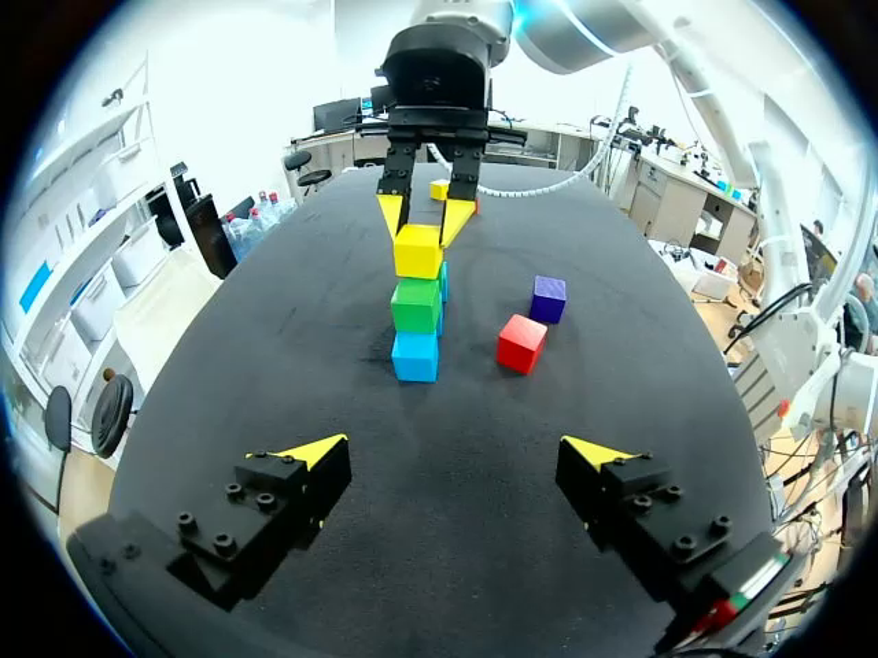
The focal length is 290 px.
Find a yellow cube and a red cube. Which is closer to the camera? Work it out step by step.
Yellow cube: pixel (416, 246), depth ≈ 18.9 cm
Red cube: pixel (523, 336), depth ≈ 21.4 cm
Comparison: 18.9 < 21.4
Answer: yellow cube
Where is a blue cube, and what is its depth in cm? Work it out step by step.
Position in the image: (416, 350)
Edges: (413, 380), (416, 333)
Size in the image = √((416 - 413)² + (380 - 333)²) = 47 px
True size ≈ 3.6 cm
Depth = focal length × true size / size in the image = 290 × 3.6 / 47 = 22.2 cm
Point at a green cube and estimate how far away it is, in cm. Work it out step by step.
Position in the image: (416, 302)
Edges: (416, 278), (416, 332)
Size in the image = 332 - 278 = 54 px
True size ≈ 4.0 cm
Depth = focal length × true size / size in the image = 290 × 4.0 / 54 = 21.5 cm
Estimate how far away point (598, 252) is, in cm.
36.3
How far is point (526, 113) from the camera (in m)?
2.11
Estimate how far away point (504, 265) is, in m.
0.33
